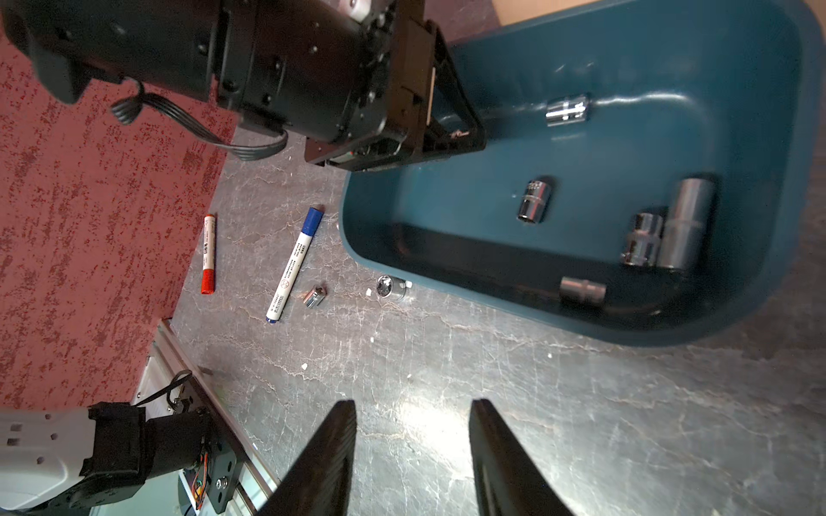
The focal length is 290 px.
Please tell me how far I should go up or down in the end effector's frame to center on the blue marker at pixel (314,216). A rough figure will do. For the arm to point straight at the blue marker at pixel (314,216), its up/down shift in the gripper's own frame is 0.03 m down.
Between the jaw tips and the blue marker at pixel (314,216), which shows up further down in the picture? In the picture, the jaw tips appear further down.
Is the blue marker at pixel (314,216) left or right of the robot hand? In this image, the blue marker at pixel (314,216) sits on the gripper's left.
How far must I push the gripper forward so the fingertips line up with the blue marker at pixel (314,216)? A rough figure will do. The approach-axis offset between the TCP and the blue marker at pixel (314,216) is 0.28 m.
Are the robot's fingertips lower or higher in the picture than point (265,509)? The robot's fingertips are higher in the picture.
